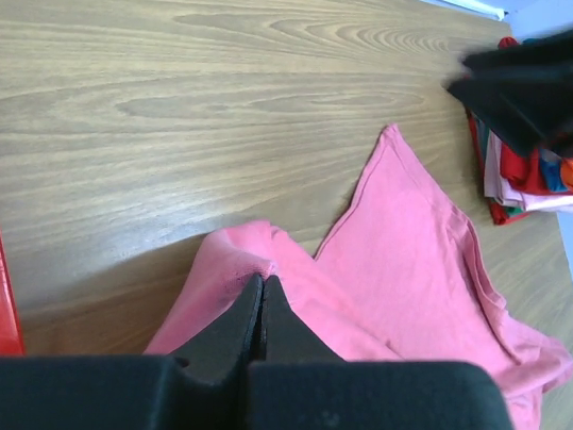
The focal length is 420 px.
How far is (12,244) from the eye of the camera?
0.760 ft

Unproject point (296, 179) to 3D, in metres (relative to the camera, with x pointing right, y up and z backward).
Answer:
(0.008, 0.032, -0.375)

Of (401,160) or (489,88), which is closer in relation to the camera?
(489,88)

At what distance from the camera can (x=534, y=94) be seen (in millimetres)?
287

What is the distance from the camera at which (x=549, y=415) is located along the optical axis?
0.616 m

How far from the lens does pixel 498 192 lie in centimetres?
55.5

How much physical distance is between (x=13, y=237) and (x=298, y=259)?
0.203m

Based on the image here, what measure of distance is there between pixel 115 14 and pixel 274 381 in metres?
0.327

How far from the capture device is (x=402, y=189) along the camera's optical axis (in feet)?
1.547

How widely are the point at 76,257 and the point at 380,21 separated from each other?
17.01 inches

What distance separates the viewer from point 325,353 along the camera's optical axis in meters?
0.081

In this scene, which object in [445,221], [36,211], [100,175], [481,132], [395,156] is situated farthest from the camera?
[481,132]

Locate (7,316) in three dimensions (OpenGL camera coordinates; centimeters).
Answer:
(-11.0, -4.0, -16.0)

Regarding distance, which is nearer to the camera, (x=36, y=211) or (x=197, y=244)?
(x=36, y=211)

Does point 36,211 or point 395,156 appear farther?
point 395,156

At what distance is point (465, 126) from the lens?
0.594 m

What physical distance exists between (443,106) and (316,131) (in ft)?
0.827

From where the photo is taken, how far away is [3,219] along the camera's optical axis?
9.10 inches

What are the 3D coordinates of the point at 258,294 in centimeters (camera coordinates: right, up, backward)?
(-0.8, -2.3, -12.2)

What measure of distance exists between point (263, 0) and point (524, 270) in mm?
546

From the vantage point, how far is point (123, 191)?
0.277 m

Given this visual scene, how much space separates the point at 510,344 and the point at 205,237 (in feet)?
1.594

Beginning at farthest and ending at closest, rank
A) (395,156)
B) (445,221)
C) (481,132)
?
(481,132)
(445,221)
(395,156)
